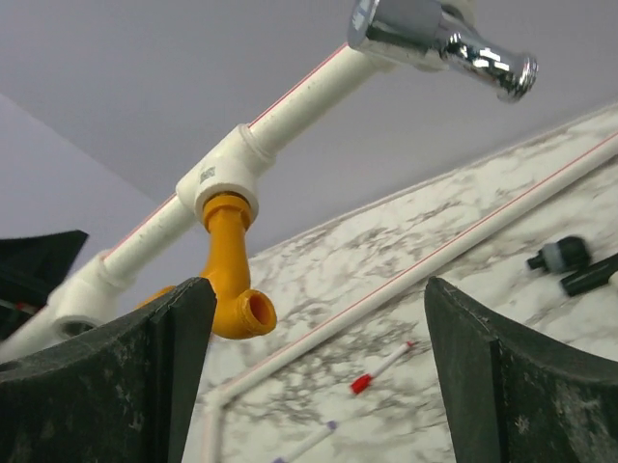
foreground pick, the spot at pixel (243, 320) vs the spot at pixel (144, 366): spot at pixel (144, 366)
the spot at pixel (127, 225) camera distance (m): 0.925
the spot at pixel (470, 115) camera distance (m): 0.652
